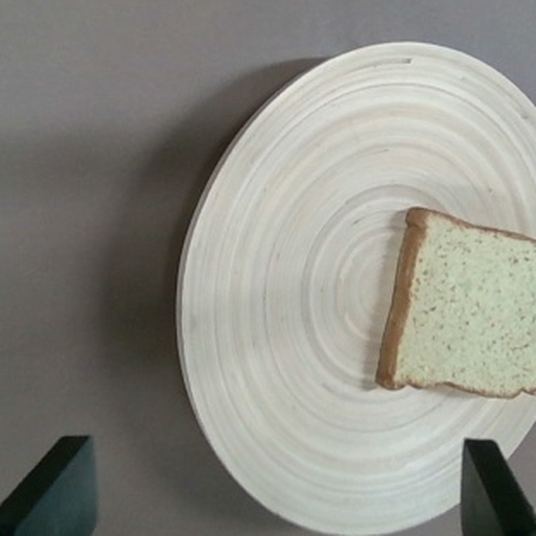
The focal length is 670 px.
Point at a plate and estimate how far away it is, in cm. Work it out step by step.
Location: (279, 327)
Edges: (313, 530), (433, 44)
Size in pixels = √((433 - 313)² + (530 - 44)²) = 501 px
Physical size ≈ 30.0 cm
Depth = focal length · physical size / size in pixels = 670 · 30.0 / 501 = 40.1 cm
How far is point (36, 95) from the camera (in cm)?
32.9
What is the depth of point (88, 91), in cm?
34.2
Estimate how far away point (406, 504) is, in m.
0.44
